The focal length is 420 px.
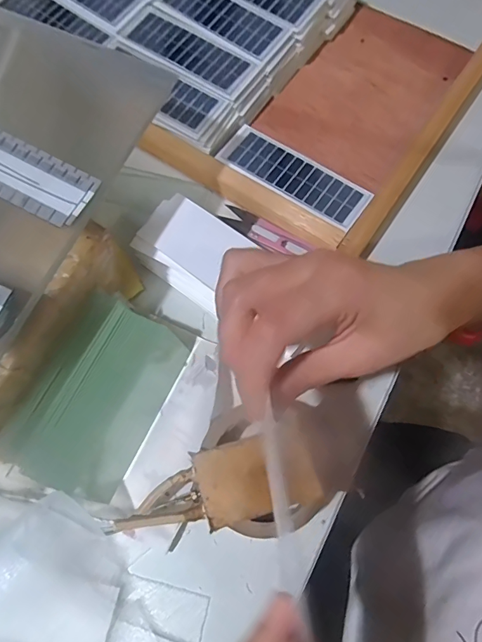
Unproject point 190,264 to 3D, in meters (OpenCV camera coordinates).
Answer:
(-0.041, -0.044, 0.343)

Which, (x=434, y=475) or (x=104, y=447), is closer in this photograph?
(x=104, y=447)

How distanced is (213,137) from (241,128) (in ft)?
0.11

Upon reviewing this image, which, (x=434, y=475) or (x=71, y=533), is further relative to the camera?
(x=434, y=475)

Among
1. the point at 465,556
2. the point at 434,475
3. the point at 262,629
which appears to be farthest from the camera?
the point at 434,475

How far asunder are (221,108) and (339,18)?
0.19 metres

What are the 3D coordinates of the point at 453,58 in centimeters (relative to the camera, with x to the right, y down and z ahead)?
(22.6, -27.6, 47.9)

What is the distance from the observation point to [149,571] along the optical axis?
0.29m

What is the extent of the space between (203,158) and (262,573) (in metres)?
0.36

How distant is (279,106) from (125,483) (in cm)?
39.6

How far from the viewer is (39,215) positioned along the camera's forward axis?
0.28 metres

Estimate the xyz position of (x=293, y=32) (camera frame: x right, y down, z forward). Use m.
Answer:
(0.052, -0.280, 0.442)

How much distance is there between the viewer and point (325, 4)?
0.46 meters

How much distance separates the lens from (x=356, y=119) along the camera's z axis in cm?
44.7

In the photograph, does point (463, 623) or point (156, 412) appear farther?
point (156, 412)

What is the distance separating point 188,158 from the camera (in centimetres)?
41.9

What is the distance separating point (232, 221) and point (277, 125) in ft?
0.40

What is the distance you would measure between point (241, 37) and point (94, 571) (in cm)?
49.1

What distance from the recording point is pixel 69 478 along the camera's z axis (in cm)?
29.7

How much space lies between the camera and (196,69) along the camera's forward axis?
1.410 feet

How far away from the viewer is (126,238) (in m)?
0.40

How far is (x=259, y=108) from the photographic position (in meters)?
0.46

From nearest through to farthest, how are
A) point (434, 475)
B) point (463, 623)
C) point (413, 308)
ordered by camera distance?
point (413, 308) < point (463, 623) < point (434, 475)
